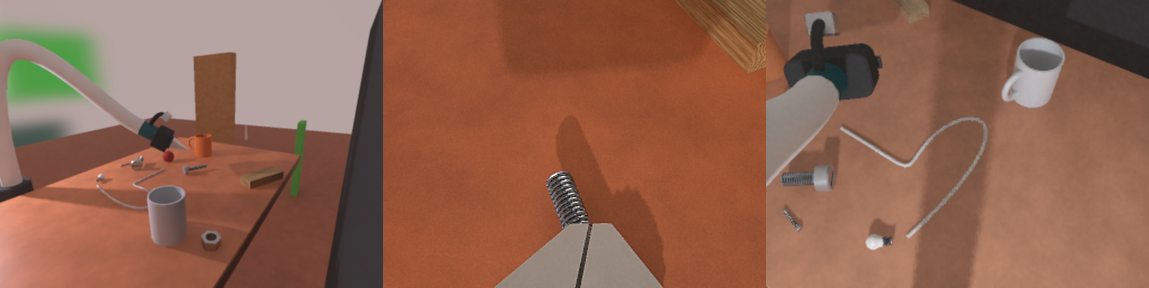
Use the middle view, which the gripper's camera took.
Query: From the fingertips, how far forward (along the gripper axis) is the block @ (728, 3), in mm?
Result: 192 mm
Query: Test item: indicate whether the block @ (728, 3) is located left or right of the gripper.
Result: Right
